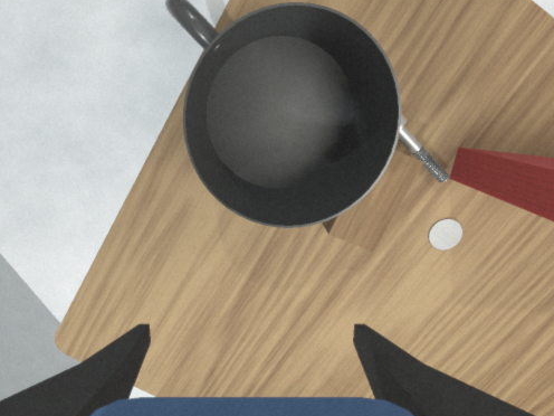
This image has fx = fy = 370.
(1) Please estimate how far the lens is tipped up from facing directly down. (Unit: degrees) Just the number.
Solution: 17
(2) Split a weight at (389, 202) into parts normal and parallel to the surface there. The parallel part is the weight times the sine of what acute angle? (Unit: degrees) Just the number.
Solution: 0
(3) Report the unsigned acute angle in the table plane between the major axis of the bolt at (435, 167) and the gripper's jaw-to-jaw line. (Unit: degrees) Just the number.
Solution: 43
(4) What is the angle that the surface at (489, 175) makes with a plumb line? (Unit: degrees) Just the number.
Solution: 0
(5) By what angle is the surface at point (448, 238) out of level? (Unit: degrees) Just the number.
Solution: 0
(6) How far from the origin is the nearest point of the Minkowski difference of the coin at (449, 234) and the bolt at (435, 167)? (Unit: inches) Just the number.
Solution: 1.2
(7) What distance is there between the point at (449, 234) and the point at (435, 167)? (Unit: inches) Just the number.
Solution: 2.2
